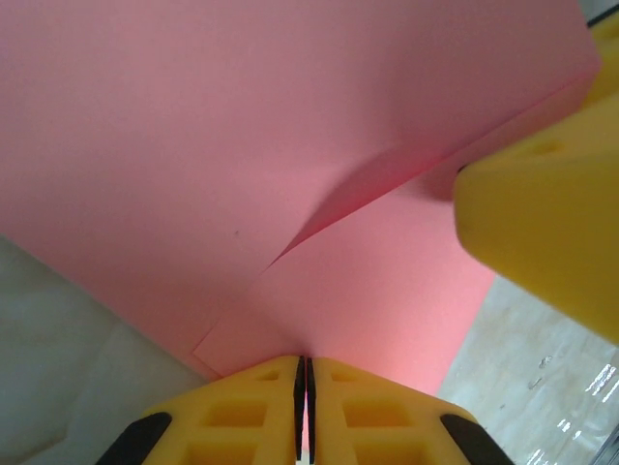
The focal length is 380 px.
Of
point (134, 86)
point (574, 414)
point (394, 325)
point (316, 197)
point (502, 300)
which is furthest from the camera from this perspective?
point (574, 414)

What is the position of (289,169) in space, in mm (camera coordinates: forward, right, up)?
(76, -3, 13)

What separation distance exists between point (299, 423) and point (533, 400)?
151 millimetres

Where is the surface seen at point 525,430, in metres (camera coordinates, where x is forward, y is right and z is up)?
(0.182, 0.108, -0.094)

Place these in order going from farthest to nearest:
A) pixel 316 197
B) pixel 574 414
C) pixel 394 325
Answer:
pixel 574 414
pixel 394 325
pixel 316 197

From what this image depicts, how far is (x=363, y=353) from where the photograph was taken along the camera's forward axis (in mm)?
100

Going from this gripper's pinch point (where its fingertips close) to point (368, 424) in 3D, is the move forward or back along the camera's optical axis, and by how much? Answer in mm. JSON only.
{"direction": "back", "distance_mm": 22}

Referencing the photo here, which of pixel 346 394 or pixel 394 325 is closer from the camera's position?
pixel 346 394

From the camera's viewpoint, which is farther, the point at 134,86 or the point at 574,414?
the point at 574,414

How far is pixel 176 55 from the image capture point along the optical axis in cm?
6.1

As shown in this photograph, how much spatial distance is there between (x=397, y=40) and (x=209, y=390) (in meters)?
0.08

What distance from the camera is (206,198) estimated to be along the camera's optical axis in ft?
0.23

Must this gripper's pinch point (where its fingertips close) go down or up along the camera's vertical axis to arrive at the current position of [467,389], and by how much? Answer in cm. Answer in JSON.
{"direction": "down", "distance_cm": 2.4}

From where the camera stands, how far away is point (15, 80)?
0.05 metres

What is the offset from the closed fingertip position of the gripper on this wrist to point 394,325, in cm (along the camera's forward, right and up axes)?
(0.8, 2.4, 1.0)

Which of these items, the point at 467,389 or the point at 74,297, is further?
the point at 467,389

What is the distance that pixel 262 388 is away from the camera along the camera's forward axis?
0.240 ft

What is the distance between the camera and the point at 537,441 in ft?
0.64

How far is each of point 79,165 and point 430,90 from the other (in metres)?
0.08

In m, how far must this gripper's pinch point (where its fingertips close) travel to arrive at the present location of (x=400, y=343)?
0.03

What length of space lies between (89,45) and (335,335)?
2.99 inches

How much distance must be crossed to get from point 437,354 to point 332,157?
3.01 inches

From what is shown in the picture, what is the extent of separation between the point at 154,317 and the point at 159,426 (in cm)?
1.9

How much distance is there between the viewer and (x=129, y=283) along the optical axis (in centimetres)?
6.7

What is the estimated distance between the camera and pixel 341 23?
0.243 ft

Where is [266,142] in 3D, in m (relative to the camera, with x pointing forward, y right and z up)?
(0.072, -0.007, 0.018)

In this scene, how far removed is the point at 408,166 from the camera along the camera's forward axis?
91 mm
